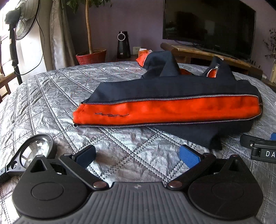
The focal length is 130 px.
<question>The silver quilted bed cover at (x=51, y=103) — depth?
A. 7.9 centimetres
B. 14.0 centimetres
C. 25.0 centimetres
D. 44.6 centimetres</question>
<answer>C.</answer>
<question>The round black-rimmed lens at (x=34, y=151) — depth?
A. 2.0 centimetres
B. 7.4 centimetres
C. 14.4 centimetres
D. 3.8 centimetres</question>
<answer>C.</answer>
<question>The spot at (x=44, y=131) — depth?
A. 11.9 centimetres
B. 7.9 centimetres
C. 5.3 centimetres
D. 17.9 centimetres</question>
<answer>D.</answer>
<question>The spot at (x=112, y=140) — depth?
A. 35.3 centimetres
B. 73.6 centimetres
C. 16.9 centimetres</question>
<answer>C.</answer>
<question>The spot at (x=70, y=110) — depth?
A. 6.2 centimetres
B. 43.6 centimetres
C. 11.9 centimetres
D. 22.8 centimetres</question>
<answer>D.</answer>
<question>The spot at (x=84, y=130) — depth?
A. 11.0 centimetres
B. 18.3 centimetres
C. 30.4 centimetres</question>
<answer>B.</answer>
